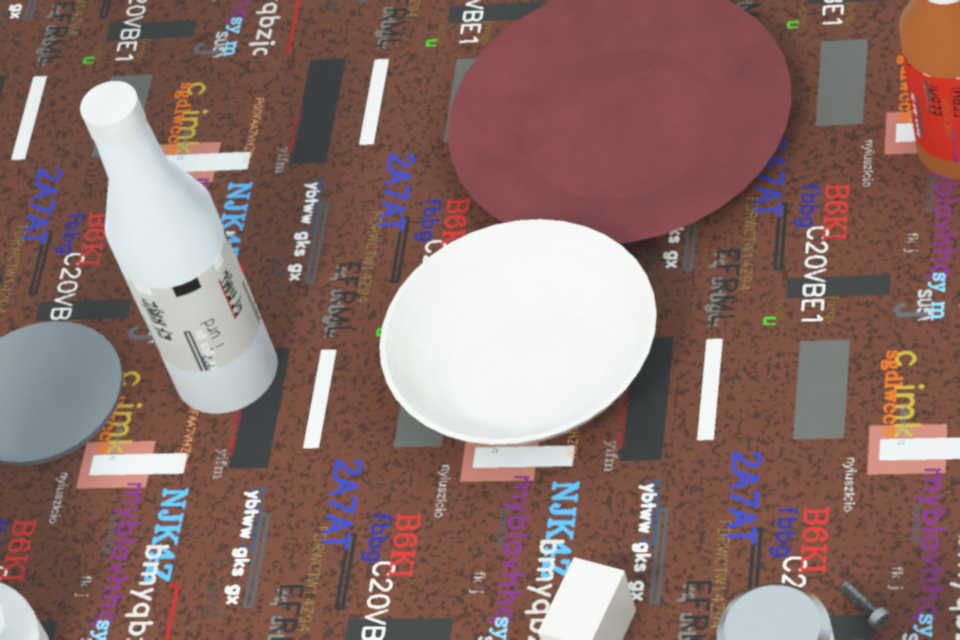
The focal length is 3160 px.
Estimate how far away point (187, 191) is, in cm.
167.2
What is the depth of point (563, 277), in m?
1.775
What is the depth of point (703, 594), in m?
1.643
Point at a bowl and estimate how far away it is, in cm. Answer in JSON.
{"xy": [518, 332], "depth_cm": 176.9}
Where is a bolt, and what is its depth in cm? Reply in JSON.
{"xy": [867, 607], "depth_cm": 160.9}
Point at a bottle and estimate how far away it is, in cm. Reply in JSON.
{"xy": [178, 261], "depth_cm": 168.0}
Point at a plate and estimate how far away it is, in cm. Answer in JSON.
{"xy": [620, 114], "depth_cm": 185.4}
